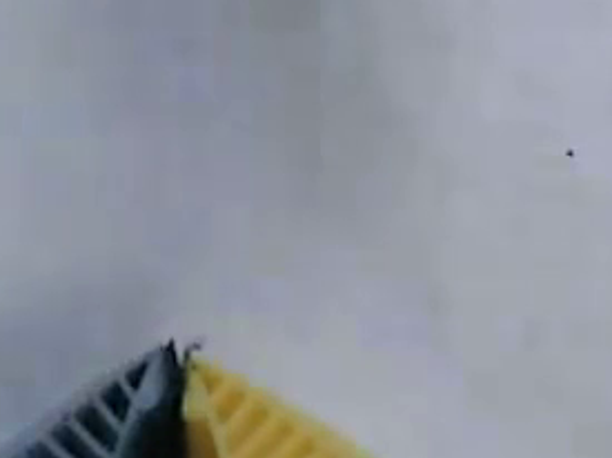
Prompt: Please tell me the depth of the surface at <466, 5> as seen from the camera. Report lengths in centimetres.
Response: Depth: 17 centimetres.

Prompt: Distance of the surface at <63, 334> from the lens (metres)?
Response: 0.16 metres, roughly.

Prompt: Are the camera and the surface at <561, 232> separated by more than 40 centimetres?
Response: No

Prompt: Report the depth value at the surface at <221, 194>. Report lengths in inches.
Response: Close to 6 inches.

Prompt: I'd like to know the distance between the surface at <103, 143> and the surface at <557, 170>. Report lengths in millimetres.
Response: Just about 74 millimetres.

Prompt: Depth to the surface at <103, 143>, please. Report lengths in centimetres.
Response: Its depth is about 17 centimetres.

